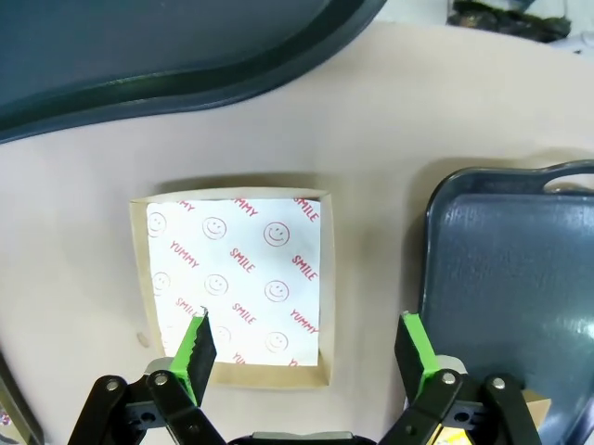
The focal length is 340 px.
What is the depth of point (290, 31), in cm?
19.8
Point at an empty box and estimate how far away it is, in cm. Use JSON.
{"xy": [232, 270], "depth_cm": 23.9}
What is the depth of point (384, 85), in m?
0.203
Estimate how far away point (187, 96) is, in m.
0.206
